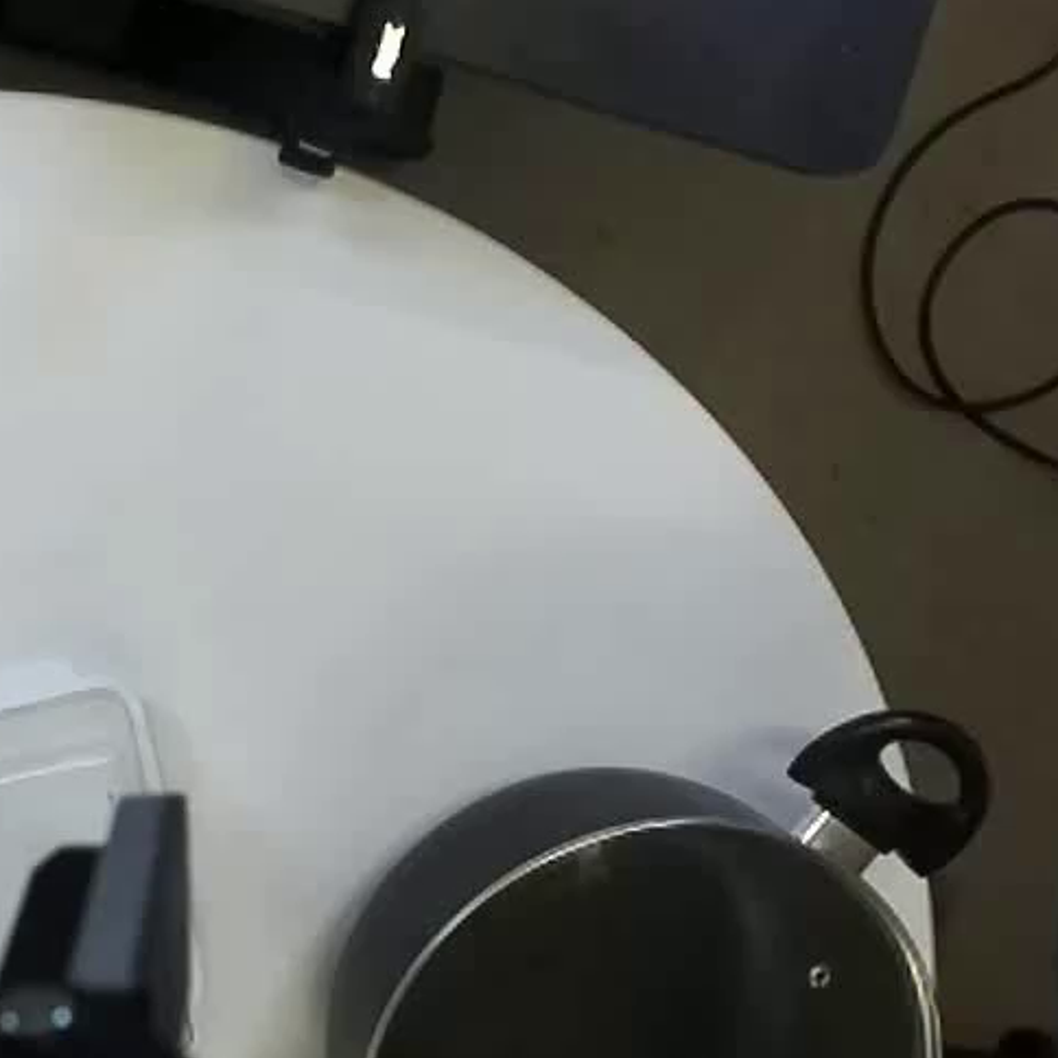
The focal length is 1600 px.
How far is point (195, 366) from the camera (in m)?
0.620
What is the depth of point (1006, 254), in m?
1.581
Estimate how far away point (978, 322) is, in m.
1.591
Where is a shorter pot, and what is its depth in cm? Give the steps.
Pixel: (632, 1008)
Endpoints: (342, 958), (926, 963)
Size in the image = √((926 - 342)² + (963 - 958)²) = 584 px
Physical size ≈ 22.4 cm
Distance = focal length × physical size / size in the image = 1600 × 22.4 / 584 = 61.4 cm
